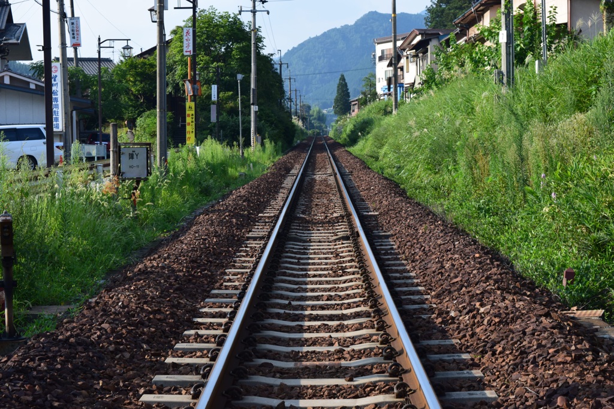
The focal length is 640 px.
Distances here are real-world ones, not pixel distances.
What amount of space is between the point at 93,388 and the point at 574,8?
2812cm

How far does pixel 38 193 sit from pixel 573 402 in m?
7.22

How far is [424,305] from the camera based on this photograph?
6.36 metres

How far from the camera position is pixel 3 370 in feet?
14.3

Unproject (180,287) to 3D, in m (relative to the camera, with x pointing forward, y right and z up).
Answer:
(6.87, -1.35, -0.89)

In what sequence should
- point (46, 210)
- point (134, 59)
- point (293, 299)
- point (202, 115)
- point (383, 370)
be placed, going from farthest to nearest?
point (134, 59) → point (202, 115) → point (46, 210) → point (293, 299) → point (383, 370)

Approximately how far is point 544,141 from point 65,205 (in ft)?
23.1

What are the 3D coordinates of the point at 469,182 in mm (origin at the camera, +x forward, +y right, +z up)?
(12695, 3214, 440)

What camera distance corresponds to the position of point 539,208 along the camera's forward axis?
29.0 ft

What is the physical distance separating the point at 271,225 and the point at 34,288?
17.0 ft

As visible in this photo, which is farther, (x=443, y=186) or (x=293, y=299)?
(x=443, y=186)

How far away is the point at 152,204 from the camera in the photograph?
12203 millimetres

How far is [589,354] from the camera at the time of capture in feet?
14.7

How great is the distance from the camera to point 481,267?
23.6 feet

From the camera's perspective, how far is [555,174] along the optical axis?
341 inches

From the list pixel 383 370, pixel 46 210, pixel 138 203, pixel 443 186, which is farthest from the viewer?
pixel 443 186

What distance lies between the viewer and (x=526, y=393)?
4023 mm

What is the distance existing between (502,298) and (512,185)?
495 cm

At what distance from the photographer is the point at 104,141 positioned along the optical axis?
43.5m

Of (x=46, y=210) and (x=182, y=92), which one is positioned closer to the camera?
(x=46, y=210)

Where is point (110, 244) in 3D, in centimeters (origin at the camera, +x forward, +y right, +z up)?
(924, -283, -58)

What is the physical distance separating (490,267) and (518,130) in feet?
15.3

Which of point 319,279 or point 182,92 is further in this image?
point 182,92
